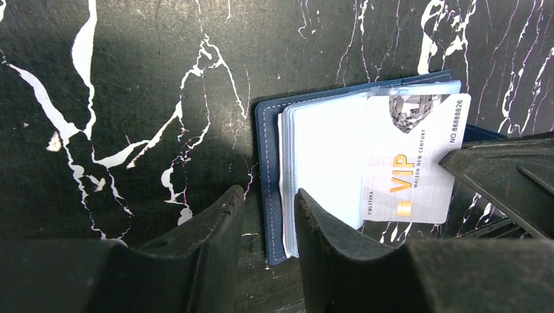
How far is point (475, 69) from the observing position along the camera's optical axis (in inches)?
8.68

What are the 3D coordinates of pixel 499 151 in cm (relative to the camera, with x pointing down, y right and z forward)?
(-0.4, 12.4, 15.2)

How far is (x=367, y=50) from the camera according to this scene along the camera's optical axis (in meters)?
0.163

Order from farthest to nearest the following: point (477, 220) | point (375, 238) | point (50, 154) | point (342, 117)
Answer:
point (477, 220), point (375, 238), point (342, 117), point (50, 154)

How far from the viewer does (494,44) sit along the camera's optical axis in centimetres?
22.1

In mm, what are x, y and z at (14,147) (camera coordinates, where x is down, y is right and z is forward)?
(-4, -94, 101)

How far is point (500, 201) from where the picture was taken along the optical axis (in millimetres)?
160

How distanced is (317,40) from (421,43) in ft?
0.275

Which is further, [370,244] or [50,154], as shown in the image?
[50,154]

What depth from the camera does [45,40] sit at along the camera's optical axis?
96 millimetres

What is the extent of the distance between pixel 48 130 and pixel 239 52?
8.2cm

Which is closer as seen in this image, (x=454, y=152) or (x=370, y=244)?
(x=370, y=244)

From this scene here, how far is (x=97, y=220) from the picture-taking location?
0.124 m

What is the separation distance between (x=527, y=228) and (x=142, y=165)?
20.5 centimetres

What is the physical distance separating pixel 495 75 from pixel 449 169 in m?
0.138

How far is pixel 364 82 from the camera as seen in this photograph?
17.0 centimetres

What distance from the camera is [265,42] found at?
13.3 centimetres
